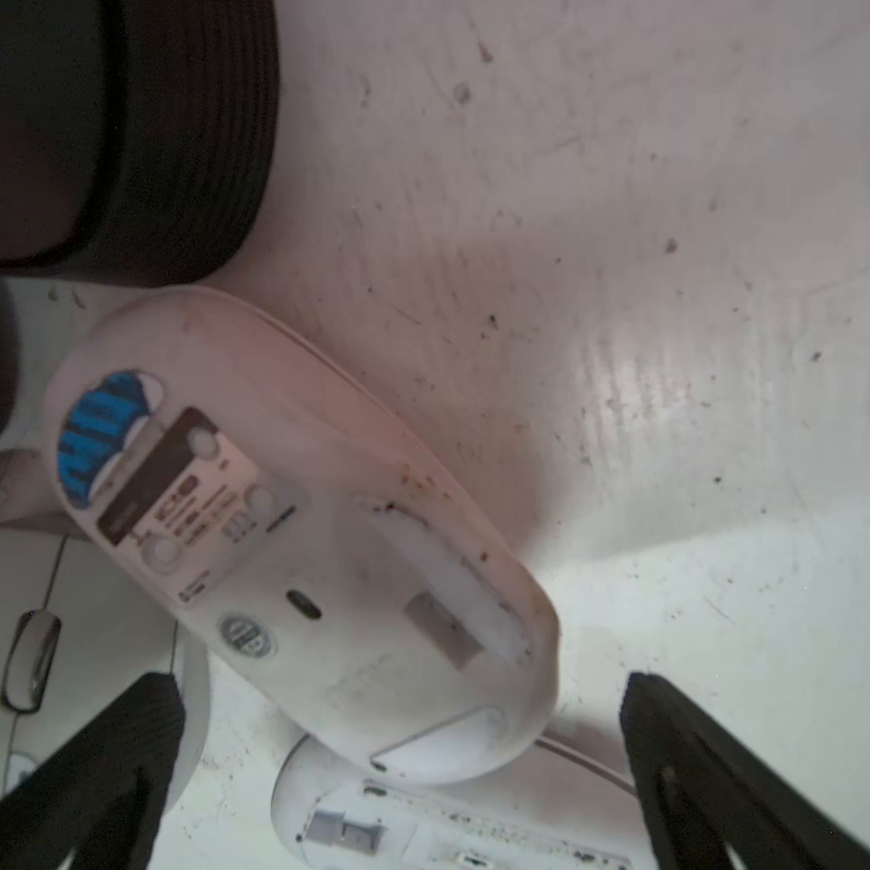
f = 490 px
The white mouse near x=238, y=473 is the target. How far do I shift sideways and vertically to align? left 1.0 in, then up 1.9 in
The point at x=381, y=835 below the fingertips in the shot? yes
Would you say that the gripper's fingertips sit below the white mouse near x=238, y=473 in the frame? yes
